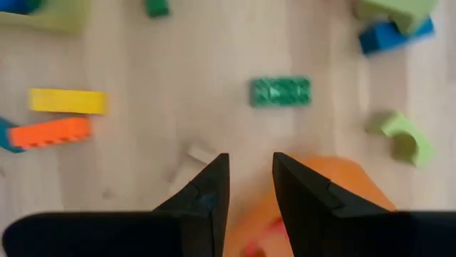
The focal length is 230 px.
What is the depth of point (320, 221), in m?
0.063
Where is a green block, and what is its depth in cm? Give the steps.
Location: (279, 91)
Opposite edges: (279, 77), (280, 106)
Size in pixels = √((280 − 279)² + (106 − 77)²) = 29 px
True size ≈ 3.2 cm
Distance = focal length × true size / size in pixels = 230 × 3.2 / 29 = 25.4 cm
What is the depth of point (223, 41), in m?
0.268
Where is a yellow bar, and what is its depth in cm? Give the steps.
Location: (68, 101)
Opposite edges: (29, 98), (106, 103)
Size in pixels = √((106 − 29)² + (103 − 98)²) = 77 px
True size ≈ 7.9 cm
Distance = focal length × true size / size in pixels = 230 × 7.9 / 77 = 23.6 cm
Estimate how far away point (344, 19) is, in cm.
27.1
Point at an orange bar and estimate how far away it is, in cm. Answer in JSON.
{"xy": [50, 132], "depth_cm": 23.8}
